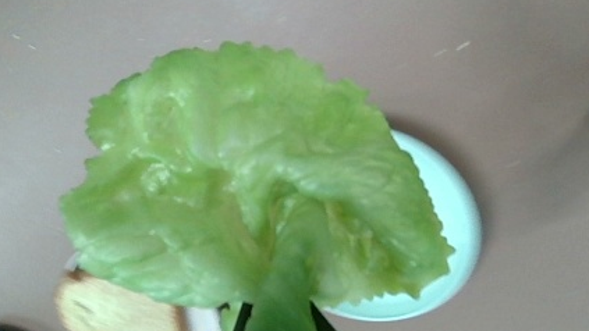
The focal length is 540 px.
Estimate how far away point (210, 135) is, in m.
0.146
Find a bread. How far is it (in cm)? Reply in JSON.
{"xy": [105, 316], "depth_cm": 60.0}
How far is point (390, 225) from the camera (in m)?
0.138
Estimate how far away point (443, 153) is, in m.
0.454
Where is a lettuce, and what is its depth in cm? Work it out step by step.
Pixel: (247, 181)
Edges: (115, 86), (364, 298)
Apparent span = sqrt((364 - 115)^2 + (298 - 86)^2) = 327 px
Real span ≈ 9.4 cm
Distance from the camera = focal length * real span / apparent span = 540 * 9.4 / 327 = 15.5 cm
